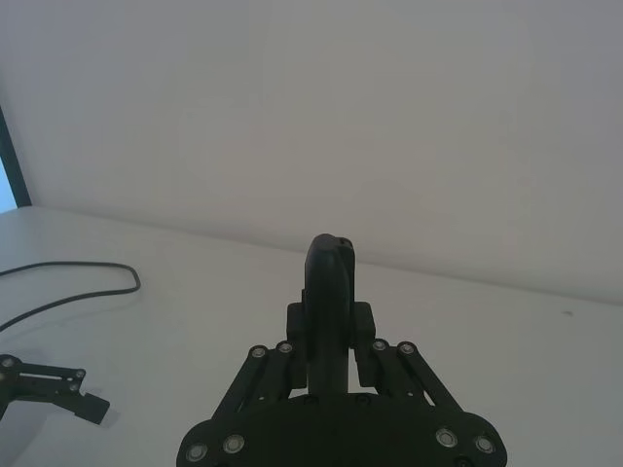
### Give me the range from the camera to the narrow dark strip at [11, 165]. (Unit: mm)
~641 mm

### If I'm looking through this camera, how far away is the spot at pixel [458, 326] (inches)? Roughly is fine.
~16 in

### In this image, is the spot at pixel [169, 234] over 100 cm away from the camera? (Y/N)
N

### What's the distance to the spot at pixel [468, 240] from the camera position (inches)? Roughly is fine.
~19 in

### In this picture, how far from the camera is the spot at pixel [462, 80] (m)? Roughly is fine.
~0.41 m

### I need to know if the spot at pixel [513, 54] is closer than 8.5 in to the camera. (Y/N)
N

